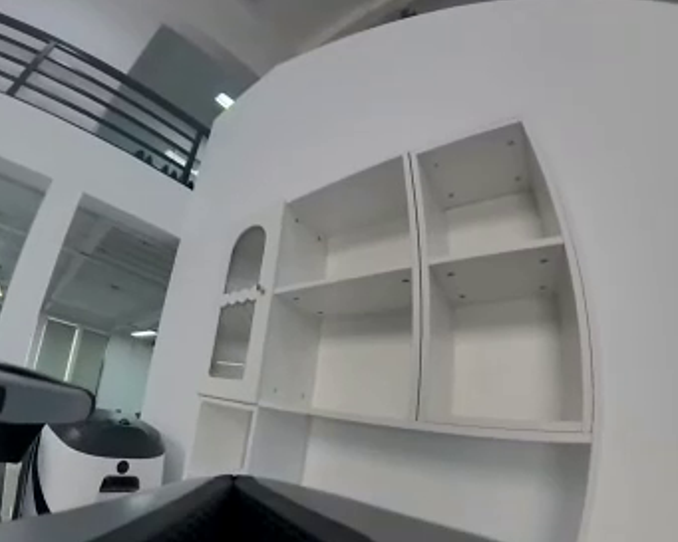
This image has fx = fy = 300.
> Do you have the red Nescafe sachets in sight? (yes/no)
No.
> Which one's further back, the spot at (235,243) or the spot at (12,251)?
The spot at (12,251).
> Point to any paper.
I can't tell, because I don't see any paper.
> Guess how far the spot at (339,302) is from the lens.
2.9 ft.
